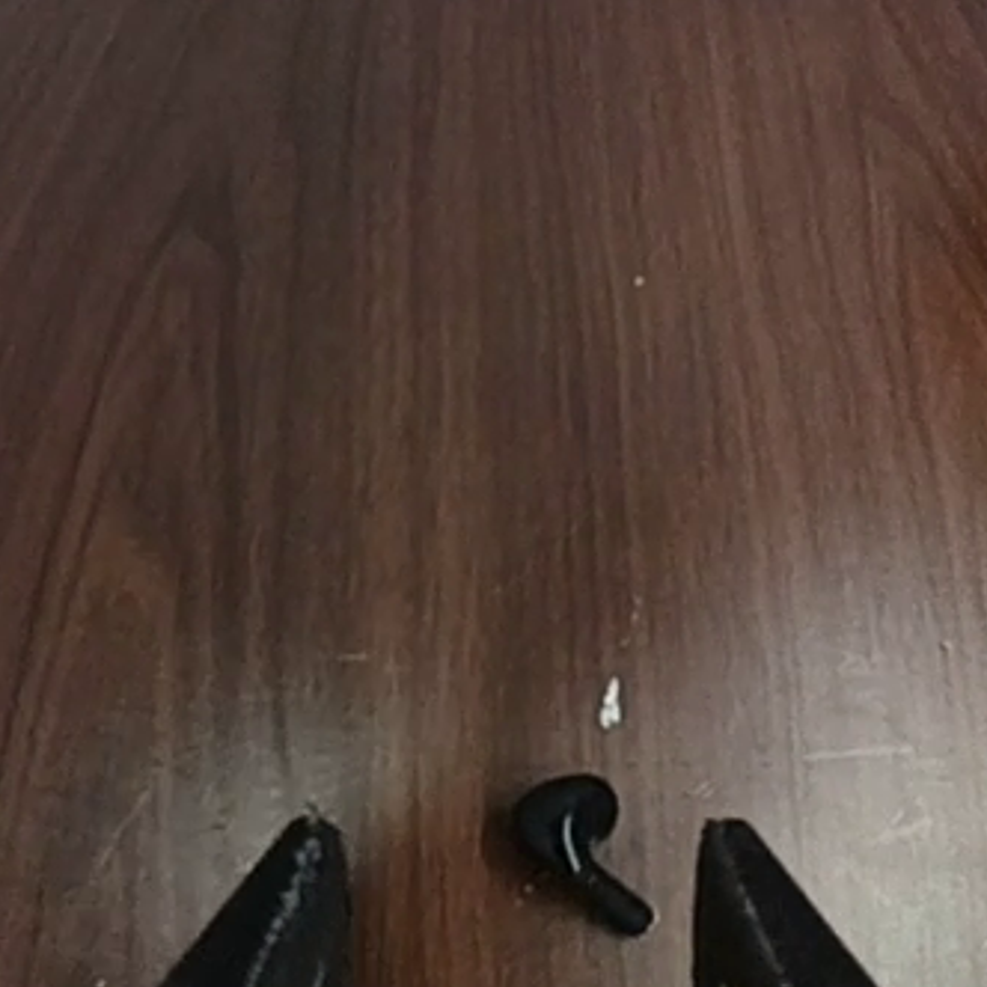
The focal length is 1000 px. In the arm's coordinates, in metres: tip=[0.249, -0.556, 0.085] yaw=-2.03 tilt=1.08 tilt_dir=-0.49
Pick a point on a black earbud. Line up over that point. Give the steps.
Black earbud: pixel (566, 816)
Where the gripper would land: (493, 923)
Offset right in the image ~ 0.011 m
Offset up in the image ~ 0.018 m
Image right, in the arm's axes = (cos(yaw), sin(yaw)) = (cos(-2.03), sin(-2.03)) = (-0.443, -0.896)
Image up, in the arm's axes = (-sin(yaw), cos(yaw)) = (0.896, -0.443)
Move = offset right * image right + offset up * image up = 0.011 * (-0.443, -0.896) + 0.018 * (0.896, -0.443) = (0.011, -0.018) m
Goal = tip + move = (0.249, -0.556) + (0.011, -0.018) = (0.260, -0.574) m
Length of the move = sqrt(0.011**2 + (-0.018)**2) = 0.021 m
Lined up to begin with (within 0.02 m)? 0.021 >= 0.02, so no
